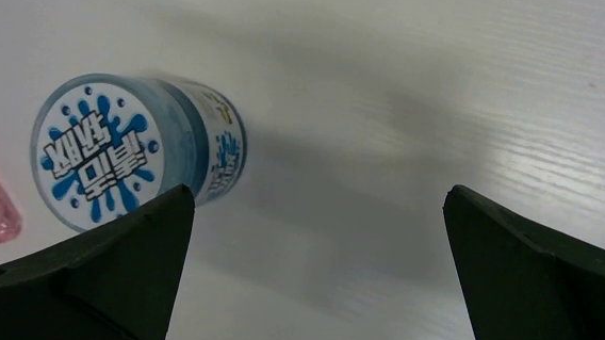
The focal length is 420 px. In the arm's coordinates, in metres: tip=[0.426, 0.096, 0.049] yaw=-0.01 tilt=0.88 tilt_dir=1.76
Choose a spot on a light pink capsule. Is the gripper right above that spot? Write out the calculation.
Light pink capsule: pixel (0, 222)
Where the gripper would land: (348, 179)
Gap right in the picture ~ -0.215 m
Gap up in the picture ~ -0.028 m
Picture right, in the arm's axes = (cos(yaw), sin(yaw)) = (cos(-0.01), sin(-0.01)) = (1.000, -0.010)
Picture up, in the arm's axes = (-sin(yaw), cos(yaw)) = (0.010, 1.000)
Move = gap right * picture right + gap up * picture up = -0.215 * (1.000, -0.010) + (-0.028) * (0.010, 1.000) = (-0.215, -0.026) m
New position = tip + move = (0.426, 0.096) + (-0.215, -0.026) = (0.211, 0.070) m
Distance to move = sqrt((-0.215)**2 + (-0.026)**2) = 0.217 m
Lined up (within 0.02 m)? 0.217 >= 0.02, so no
